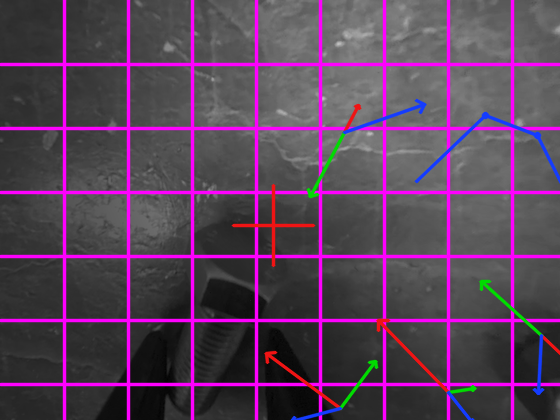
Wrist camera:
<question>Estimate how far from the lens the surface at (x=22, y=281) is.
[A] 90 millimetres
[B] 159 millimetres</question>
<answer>A</answer>
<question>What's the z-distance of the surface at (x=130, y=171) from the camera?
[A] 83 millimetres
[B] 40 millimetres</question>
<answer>A</answer>
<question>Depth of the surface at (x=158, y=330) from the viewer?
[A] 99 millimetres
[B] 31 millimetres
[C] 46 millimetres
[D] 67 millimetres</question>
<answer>A</answer>
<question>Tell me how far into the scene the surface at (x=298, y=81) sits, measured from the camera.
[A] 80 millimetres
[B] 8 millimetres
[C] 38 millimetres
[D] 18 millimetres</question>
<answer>A</answer>
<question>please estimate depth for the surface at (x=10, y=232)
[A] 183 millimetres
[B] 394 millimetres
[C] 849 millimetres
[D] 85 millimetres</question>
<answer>D</answer>
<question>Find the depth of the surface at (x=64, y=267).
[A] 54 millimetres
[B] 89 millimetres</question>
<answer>B</answer>
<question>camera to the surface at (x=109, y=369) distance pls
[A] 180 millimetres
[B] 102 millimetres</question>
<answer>B</answer>
